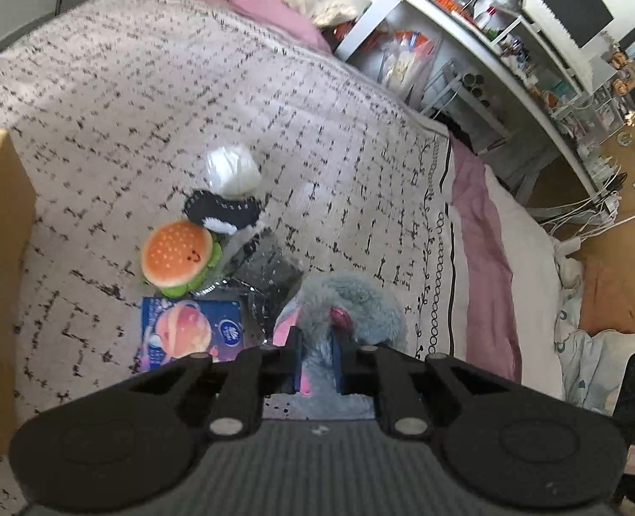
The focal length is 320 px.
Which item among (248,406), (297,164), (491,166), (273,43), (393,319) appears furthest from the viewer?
(491,166)

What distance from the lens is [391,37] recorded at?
0.78m

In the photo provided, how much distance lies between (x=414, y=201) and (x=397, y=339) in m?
0.32

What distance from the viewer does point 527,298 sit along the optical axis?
51.7 centimetres

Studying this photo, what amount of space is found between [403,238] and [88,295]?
1.094 ft

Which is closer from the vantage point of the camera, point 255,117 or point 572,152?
point 255,117

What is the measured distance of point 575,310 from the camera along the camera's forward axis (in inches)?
22.19

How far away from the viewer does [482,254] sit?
0.45m

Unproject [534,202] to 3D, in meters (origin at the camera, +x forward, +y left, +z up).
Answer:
(1.023, -0.862, 0.221)

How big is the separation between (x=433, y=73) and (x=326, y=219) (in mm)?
953

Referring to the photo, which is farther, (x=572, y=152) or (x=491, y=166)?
(x=491, y=166)

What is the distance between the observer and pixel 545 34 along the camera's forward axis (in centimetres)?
51.7

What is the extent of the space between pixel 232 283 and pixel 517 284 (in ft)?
1.72

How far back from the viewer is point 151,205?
23.8 centimetres

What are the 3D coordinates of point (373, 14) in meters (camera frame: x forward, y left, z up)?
(0.517, -0.119, 0.521)

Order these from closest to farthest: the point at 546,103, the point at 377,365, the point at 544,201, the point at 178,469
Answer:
the point at 178,469 → the point at 377,365 → the point at 546,103 → the point at 544,201

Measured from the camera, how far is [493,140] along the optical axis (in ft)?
2.96

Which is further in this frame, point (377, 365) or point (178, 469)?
point (377, 365)

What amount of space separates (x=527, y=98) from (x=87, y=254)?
2.706 ft

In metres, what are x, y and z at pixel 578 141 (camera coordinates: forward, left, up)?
(0.721, -0.864, 0.387)

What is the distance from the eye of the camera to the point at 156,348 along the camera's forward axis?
0.579 ft

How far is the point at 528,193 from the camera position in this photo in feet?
3.56

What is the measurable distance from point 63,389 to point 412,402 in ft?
0.72
